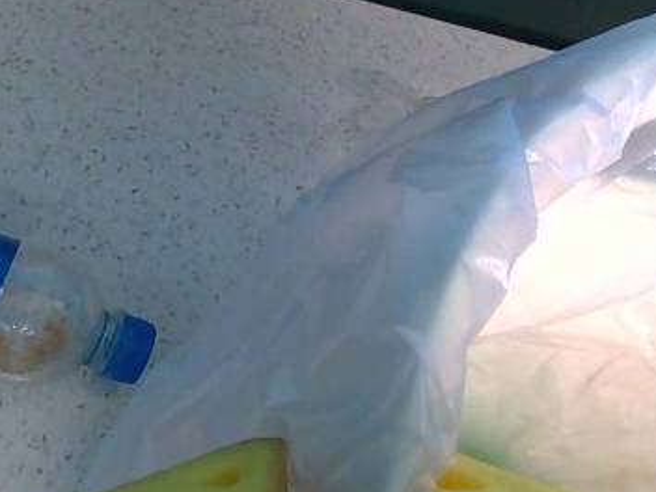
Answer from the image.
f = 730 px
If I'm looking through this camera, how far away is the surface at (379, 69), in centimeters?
I'd estimate 51.8 cm.
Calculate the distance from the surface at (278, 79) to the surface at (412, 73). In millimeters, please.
Roughly 113 mm in a straight line.
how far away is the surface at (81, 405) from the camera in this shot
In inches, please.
It's roughly 13.7 in from the lens.
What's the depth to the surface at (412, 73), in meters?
I'd estimate 0.533 m.
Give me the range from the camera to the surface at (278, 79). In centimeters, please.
It's about 47.4 cm away.
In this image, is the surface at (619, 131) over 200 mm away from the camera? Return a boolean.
False
